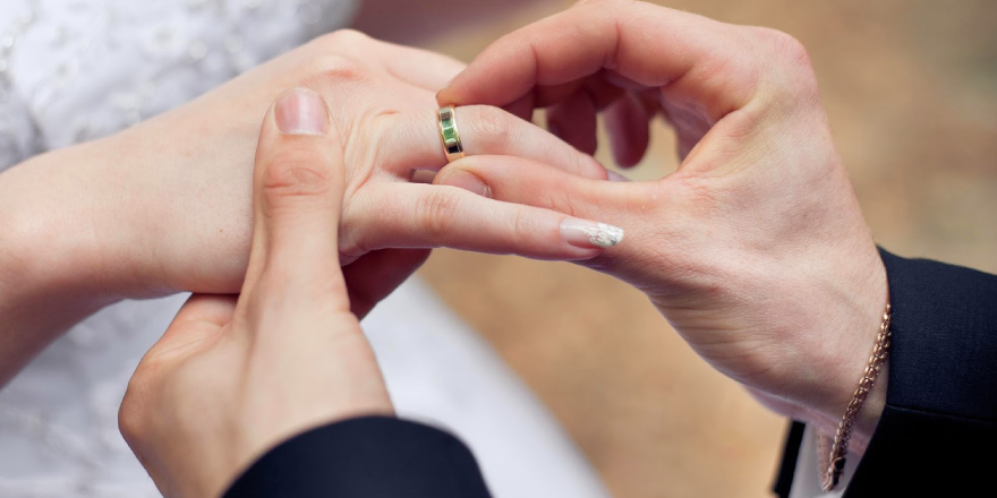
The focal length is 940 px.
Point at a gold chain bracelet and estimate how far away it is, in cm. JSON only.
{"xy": [849, 419], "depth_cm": 28.5}
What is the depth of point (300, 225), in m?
0.232
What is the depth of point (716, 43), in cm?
27.3
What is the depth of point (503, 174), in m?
0.269
